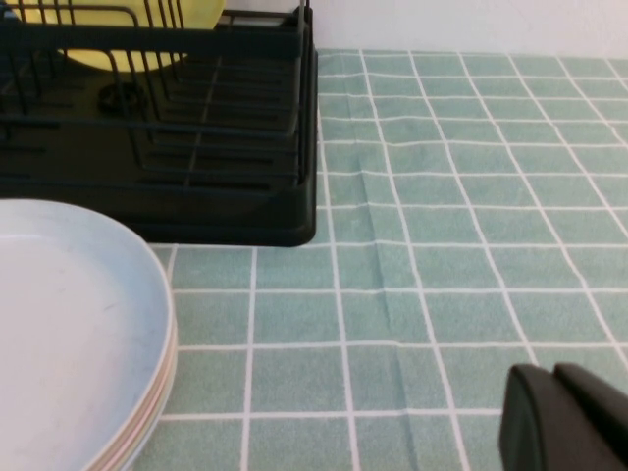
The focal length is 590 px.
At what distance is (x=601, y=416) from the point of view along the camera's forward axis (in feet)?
0.301

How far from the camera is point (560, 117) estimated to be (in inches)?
20.41

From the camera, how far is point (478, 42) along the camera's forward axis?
60.3 centimetres

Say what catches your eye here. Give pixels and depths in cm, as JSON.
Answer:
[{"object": "white plate", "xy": [74, 329], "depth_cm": 29.5}]

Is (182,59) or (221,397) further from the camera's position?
(182,59)

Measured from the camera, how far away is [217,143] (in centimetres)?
43.4

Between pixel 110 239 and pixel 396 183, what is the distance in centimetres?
21.1

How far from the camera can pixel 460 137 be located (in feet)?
1.600

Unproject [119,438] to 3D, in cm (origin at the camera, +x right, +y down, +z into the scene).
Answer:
(-7.1, 7.4, 22.7)

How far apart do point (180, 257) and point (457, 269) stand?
0.556 ft

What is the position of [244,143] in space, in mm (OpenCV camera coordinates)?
(-45, -73, 437)

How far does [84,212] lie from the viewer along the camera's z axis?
0.319 metres

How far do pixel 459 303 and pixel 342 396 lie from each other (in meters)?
0.096

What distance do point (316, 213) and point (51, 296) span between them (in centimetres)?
17.3

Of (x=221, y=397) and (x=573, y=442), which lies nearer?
(x=573, y=442)

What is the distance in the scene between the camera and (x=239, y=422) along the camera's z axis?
0.911ft

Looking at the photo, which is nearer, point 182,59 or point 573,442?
point 573,442

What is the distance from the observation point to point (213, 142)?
1.432 ft
